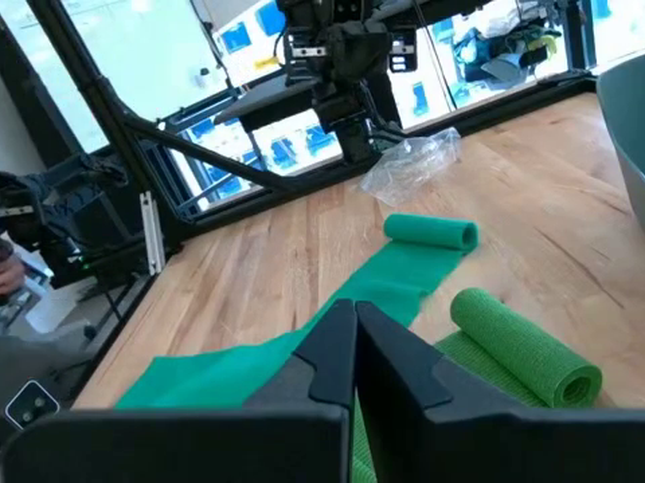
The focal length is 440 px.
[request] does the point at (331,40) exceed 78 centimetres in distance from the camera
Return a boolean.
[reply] False
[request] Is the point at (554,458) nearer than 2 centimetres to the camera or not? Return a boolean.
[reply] False
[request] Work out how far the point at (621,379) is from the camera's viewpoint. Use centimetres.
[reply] 24.9 centimetres.
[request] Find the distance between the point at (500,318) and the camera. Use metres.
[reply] 0.281 metres.
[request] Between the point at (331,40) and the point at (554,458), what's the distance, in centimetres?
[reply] 54.0 centimetres.
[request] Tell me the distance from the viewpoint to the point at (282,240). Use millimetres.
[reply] 616 millimetres.
